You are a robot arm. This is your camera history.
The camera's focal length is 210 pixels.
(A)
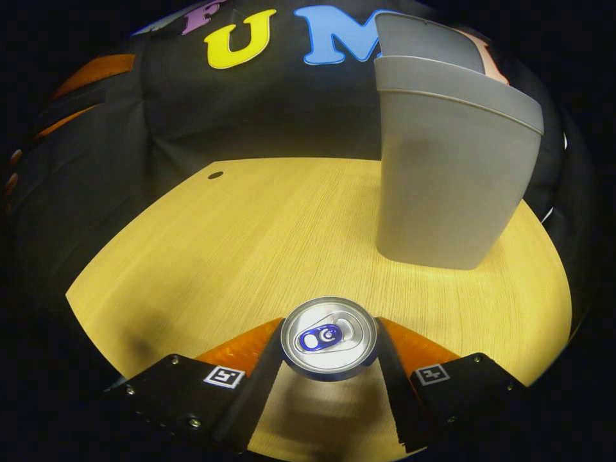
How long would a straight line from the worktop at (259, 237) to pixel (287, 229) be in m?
0.050 m

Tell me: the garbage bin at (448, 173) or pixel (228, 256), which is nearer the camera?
The garbage bin at (448, 173)

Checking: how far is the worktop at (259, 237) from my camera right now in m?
0.339 m

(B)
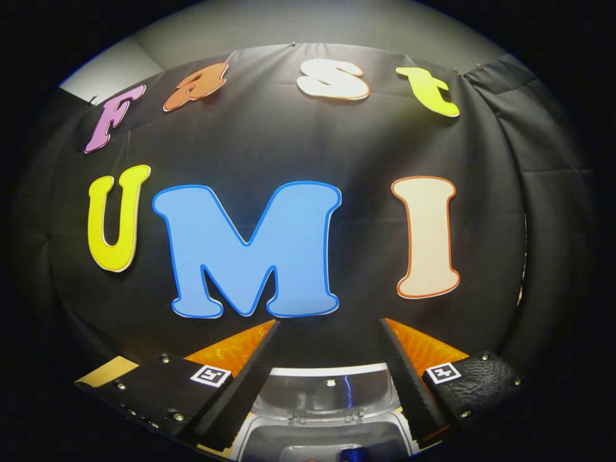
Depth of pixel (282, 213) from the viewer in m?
0.361 m

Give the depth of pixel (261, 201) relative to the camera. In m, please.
0.361 m

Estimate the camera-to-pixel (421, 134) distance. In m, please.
0.388 m

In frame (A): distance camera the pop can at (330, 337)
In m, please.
0.114 m

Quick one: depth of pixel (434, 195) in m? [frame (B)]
0.375 m

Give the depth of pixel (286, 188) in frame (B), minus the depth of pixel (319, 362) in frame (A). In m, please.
0.263 m

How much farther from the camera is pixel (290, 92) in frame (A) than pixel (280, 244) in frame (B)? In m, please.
0.098 m

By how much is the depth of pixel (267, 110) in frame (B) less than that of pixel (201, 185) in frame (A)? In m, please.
0.162 m

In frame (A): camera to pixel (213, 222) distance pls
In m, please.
0.388 m

